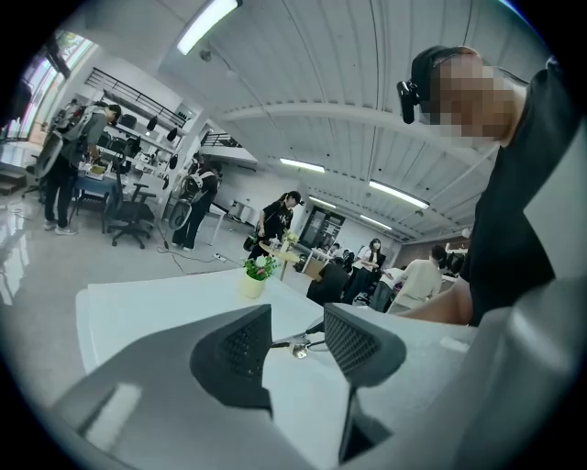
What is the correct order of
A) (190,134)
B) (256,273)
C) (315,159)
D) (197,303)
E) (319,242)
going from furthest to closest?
(319,242), (315,159), (190,134), (256,273), (197,303)

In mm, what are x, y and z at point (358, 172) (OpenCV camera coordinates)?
(1441, -1478, 2877)

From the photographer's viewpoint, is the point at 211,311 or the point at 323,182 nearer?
the point at 211,311

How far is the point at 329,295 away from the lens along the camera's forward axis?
172.5 cm

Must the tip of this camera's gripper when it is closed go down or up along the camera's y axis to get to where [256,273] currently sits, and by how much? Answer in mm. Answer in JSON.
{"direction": "down", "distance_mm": 81}

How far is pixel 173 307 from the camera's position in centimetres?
27.5

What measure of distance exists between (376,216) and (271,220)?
3.820 metres

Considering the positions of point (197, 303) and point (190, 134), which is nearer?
point (197, 303)

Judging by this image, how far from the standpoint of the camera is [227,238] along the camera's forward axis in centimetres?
348.0

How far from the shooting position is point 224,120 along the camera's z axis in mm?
2521

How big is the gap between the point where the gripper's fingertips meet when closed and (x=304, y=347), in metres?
0.356

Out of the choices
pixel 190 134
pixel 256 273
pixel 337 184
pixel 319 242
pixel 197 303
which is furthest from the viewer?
pixel 319 242

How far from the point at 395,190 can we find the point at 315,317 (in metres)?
2.566

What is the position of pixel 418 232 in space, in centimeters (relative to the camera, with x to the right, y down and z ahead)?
(418.1, -11.9, 381.2)

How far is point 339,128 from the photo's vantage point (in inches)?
73.50

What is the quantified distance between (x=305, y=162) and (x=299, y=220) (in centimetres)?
209.0

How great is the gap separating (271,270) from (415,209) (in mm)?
3896

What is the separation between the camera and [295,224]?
4545 mm

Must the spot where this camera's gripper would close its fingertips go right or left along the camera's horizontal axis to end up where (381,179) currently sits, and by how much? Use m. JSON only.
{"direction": "right", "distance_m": 1.895}

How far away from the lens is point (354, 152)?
7.577ft

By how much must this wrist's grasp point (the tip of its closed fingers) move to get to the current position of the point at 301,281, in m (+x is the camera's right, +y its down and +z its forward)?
(0.124, 0.989, 2.997)

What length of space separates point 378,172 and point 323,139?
1.318m

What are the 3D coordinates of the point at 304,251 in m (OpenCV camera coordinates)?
(0.317, 0.533, 4.633)

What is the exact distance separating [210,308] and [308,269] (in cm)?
348.5

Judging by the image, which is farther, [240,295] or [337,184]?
[337,184]

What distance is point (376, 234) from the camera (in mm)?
4308

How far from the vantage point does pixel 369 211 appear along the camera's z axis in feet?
13.987
